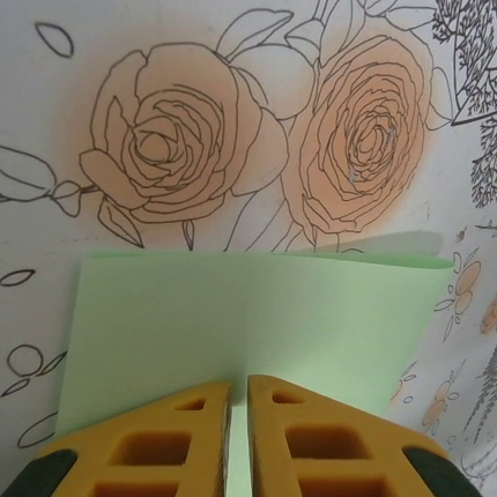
<question>In the wrist-mounted camera's picture, how far above or below the tool's aim does the pale green sheet near (168, 323) appear? (Unit: cm)</question>
<answer>up 2.5 cm</answer>
<question>Relative to my gripper, is the pale green sheet near (168, 323) on the left or the right?</question>
<answer>left</answer>
<question>Depth reading at the pale green sheet near (168, 323)? (Unit: cm)</question>
<answer>7.6 cm</answer>
